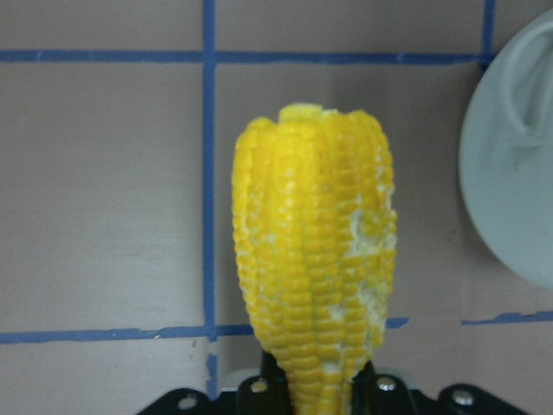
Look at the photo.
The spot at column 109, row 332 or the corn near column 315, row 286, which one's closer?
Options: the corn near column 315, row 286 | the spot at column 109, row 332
the corn near column 315, row 286
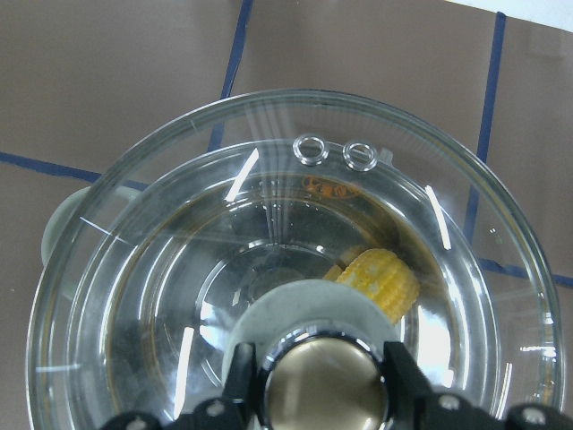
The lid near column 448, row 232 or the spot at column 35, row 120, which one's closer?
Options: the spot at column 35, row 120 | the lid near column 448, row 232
the lid near column 448, row 232
